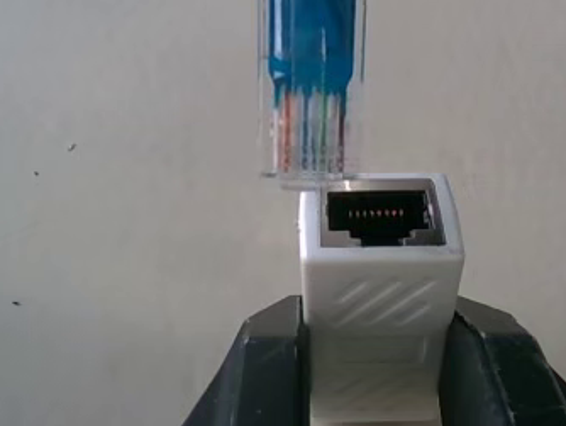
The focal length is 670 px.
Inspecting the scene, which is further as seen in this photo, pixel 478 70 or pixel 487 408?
pixel 478 70

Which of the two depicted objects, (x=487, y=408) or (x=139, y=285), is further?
(x=139, y=285)

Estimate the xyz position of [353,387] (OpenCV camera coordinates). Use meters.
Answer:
(0.010, 0.025, 0.095)

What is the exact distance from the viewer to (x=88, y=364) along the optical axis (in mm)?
118

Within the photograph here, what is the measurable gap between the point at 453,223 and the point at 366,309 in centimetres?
1.6

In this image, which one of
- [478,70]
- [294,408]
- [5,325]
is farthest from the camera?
[478,70]

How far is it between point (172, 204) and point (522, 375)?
0.291ft

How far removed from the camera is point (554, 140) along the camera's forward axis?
15.5cm

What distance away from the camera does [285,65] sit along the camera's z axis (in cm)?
8.0

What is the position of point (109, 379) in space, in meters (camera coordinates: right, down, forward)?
(-0.030, 0.029, 0.116)

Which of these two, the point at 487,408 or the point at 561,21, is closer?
the point at 487,408

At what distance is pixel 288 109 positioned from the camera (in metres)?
0.08

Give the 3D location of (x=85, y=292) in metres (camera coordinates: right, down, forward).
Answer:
(-0.037, 0.015, 0.128)

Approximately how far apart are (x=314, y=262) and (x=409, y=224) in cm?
1.5

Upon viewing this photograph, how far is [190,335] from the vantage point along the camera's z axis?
12.1 cm

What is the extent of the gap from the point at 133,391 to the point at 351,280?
0.168ft

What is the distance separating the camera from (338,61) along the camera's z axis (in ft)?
0.26

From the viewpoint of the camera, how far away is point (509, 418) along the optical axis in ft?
0.21

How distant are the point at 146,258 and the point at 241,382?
6.4cm

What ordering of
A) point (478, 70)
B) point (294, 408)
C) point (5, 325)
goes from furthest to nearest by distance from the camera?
1. point (478, 70)
2. point (5, 325)
3. point (294, 408)

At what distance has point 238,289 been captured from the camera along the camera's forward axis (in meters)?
0.13

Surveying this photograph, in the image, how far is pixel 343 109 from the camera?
0.08 m
